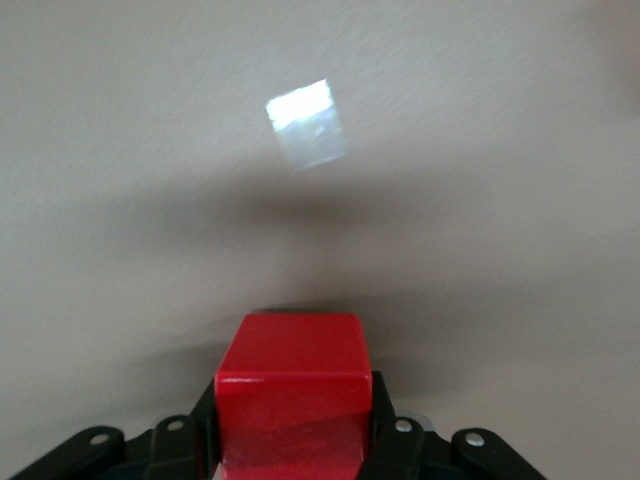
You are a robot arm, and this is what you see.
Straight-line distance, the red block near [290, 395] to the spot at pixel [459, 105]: 12.4 cm.
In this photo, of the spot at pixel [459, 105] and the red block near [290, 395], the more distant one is the spot at pixel [459, 105].
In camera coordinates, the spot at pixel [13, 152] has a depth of 15.0 cm.
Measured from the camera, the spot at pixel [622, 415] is 19.0 cm away.
